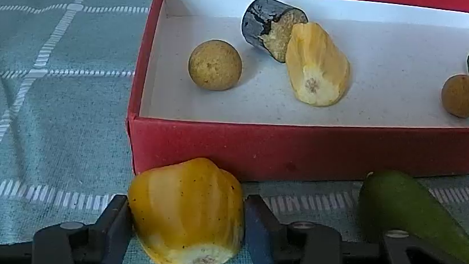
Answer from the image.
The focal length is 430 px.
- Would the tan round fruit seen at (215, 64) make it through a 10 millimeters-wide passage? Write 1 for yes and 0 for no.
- 0
